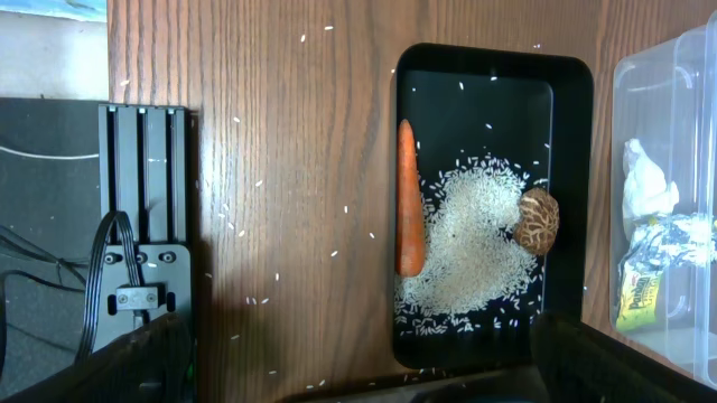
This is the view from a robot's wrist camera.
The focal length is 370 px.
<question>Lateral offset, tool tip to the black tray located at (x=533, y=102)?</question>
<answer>16.8 centimetres to the right, more or less.</answer>
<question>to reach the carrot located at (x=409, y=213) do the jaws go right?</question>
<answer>Yes</answer>
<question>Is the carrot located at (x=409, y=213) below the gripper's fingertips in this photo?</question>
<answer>No.</answer>
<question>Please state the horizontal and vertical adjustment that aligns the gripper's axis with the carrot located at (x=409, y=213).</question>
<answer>The gripper should go 4.1 centimetres to the right and 7.3 centimetres down.</answer>
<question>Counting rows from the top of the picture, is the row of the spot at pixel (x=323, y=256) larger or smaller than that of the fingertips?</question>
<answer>The row number is smaller for the spot at pixel (x=323, y=256).</answer>
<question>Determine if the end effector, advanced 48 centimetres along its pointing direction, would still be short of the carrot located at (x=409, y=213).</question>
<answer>No</answer>
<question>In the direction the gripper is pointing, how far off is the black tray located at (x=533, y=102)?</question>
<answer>It's 29.0 centimetres.</answer>
